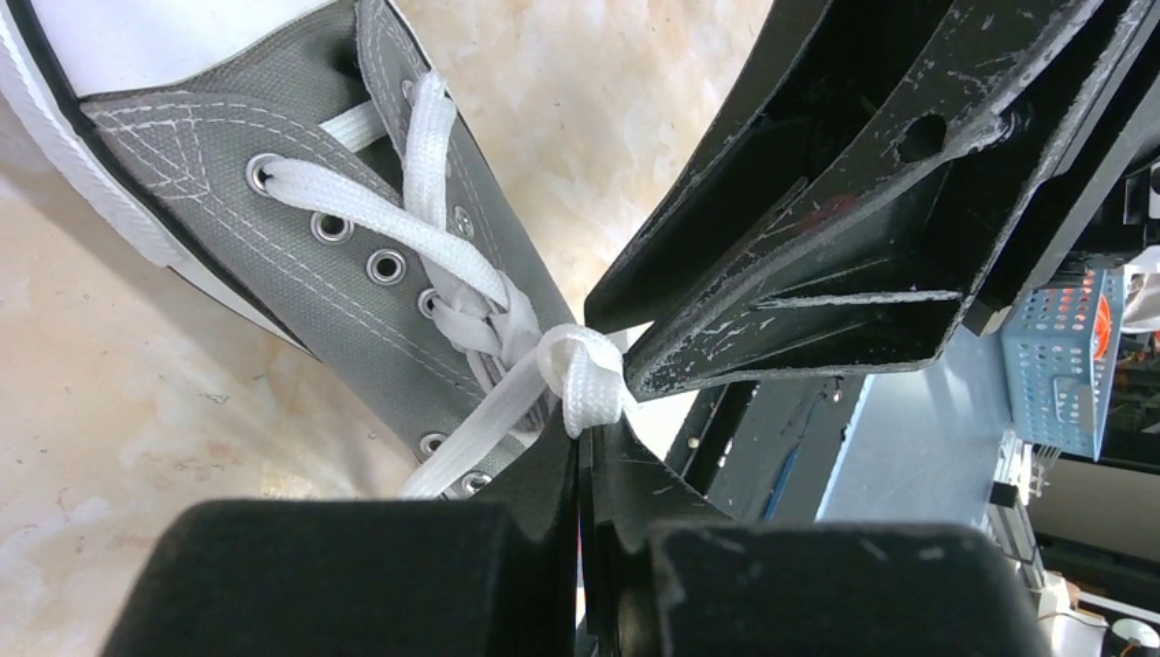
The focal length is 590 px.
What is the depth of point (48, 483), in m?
0.137
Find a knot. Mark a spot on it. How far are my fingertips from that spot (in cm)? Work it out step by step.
Where the fingertips would meet: pixel (589, 405), depth ≈ 14.9 cm
Knot: pixel (577, 355), depth ≈ 12.4 cm
Ahead = object depth - fingertip depth = 12.4 - 14.9 = -2.5 cm
Right of the fingertips ≈ -0.2 cm
Down from the fingertips ≈ -1.4 cm
Straight-line distance = sqrt(ahead^2 + right^2 + down^2) = sqrt((-2.5)^2 + (-0.2)^2 + (-1.4)^2) = 2.9 cm
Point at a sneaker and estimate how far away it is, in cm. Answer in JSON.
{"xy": [267, 149], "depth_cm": 12.4}
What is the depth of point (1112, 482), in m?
2.875
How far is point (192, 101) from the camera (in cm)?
11.5
